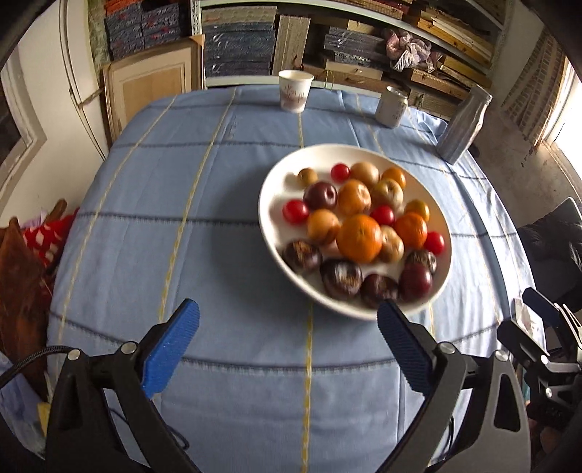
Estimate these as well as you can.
Measured across, the small red tomato near (295, 212) comes to 0.028m.
Depth-wise, of the small red tomato near (295, 212) and the metal bottle near (455, 148), the nearer is the small red tomato.
Comparing the white oval plate with the can near (393, 104), the object at greater depth is the can.
